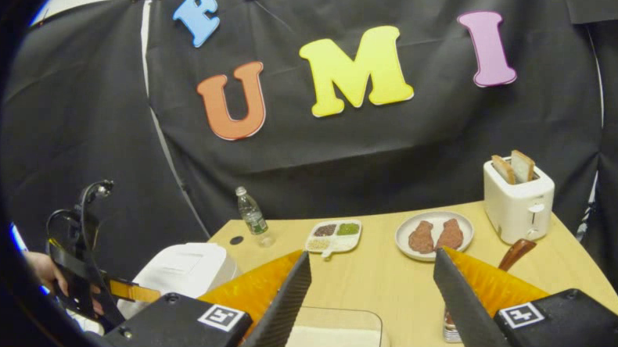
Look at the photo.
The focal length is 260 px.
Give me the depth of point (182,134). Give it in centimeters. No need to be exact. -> Depth: 96 cm.
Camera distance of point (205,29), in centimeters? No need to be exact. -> I'd estimate 84 cm.
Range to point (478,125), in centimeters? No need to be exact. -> Approximately 69 cm.
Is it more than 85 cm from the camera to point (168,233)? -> yep
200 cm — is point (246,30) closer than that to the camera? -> yep
